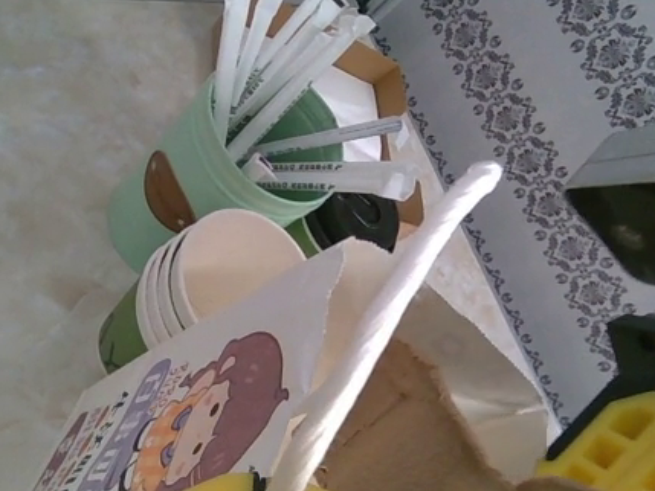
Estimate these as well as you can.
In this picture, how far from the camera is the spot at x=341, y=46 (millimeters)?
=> 393 mm
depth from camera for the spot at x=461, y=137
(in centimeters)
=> 83 cm
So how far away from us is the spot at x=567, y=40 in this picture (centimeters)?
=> 73 cm
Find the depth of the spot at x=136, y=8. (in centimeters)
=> 55 cm
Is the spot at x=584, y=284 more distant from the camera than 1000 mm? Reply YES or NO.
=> NO
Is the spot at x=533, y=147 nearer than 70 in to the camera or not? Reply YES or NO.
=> YES
